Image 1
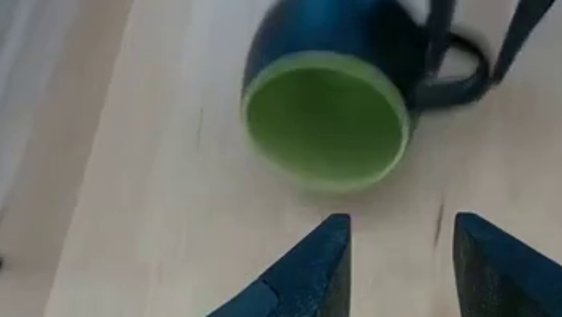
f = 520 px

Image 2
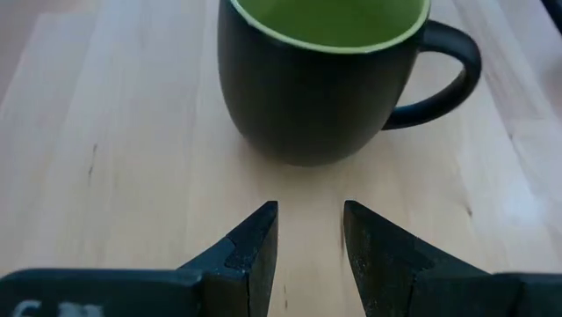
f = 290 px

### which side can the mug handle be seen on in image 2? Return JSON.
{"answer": "right"}

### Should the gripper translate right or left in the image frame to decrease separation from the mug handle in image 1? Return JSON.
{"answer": "right"}

